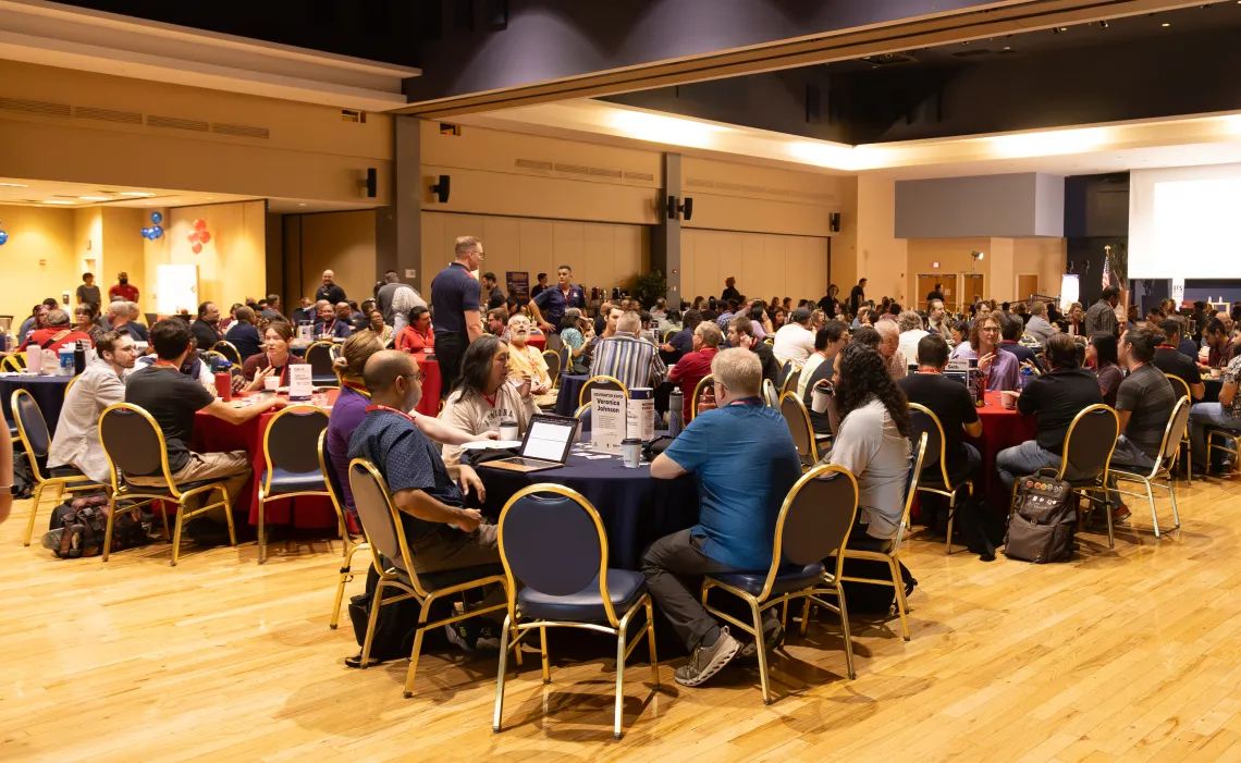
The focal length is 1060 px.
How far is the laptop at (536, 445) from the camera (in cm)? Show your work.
Opposite edges: (481, 463), (578, 421)
Actual span ≈ 43.1 cm
Span in pixels = √((578 - 481)² + (463 - 421)²) = 106 px
Depth = focal length · actual span / span in pixels = 1060 · 43.1 / 106 = 431.0 cm
